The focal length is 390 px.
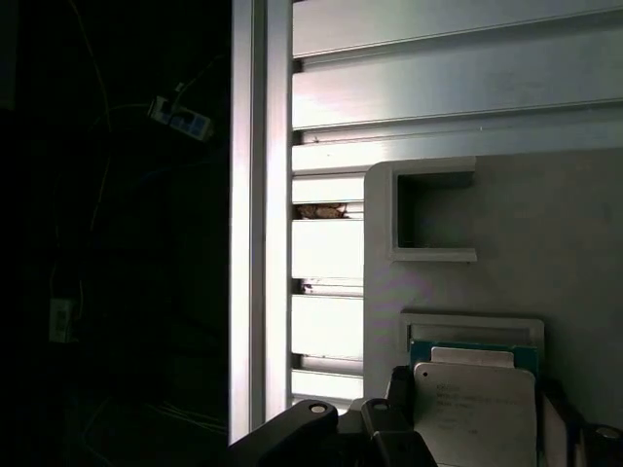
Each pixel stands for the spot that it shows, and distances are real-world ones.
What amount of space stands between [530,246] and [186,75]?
3.865ft

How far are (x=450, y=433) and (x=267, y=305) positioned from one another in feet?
0.34

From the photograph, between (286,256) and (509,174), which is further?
(286,256)

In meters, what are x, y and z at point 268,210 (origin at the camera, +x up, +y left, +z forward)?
(0.016, 0.022, 0.202)

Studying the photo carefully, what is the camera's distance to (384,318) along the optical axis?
0.17 meters

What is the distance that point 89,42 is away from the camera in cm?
129.8

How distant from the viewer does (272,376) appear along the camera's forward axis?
0.667 feet

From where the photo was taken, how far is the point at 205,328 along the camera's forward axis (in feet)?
3.58

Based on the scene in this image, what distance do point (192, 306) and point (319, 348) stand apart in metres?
0.99

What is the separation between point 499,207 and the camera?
0.519 ft

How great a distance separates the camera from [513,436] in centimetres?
14.4

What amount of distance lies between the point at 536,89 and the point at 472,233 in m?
0.06

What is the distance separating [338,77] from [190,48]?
111.5cm

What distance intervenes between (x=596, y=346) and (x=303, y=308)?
0.405 feet

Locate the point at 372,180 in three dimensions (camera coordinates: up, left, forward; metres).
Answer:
(0.027, -0.028, 0.175)

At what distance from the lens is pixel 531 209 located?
6.05 inches

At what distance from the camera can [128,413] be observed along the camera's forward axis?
3.967 ft

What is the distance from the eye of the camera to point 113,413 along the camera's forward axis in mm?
1236

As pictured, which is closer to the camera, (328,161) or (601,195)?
(601,195)

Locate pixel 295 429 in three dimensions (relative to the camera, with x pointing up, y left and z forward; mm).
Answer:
(-58, 4, 119)

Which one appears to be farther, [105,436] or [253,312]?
[105,436]

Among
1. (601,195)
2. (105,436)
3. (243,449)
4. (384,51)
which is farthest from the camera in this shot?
(105,436)

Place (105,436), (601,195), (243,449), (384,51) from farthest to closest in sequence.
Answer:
1. (105,436)
2. (384,51)
3. (601,195)
4. (243,449)
